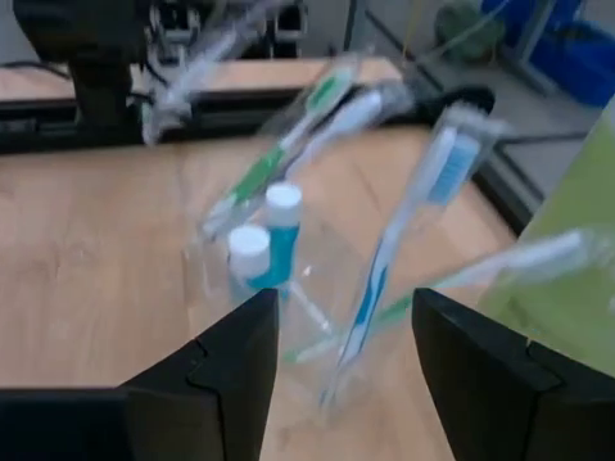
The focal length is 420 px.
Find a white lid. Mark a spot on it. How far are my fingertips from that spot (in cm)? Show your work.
Where the fingertips would meet: pixel (345, 304), depth ≈ 10.9 cm
White lid: pixel (249, 261), depth ≈ 22.9 cm
Ahead = object depth - fingertip depth = 22.9 - 10.9 = 12.0 cm
Right of the fingertips ≈ -4.1 cm
Down from the fingertips ≈ -0.3 cm
Straight-line distance = sqrt(ahead^2 + right^2 + down^2) = sqrt(12.0^2 + (-4.1)^2 + (-0.3)^2) = 12.7 cm
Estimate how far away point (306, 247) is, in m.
0.356
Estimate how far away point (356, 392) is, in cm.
27.2
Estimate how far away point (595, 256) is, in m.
0.187
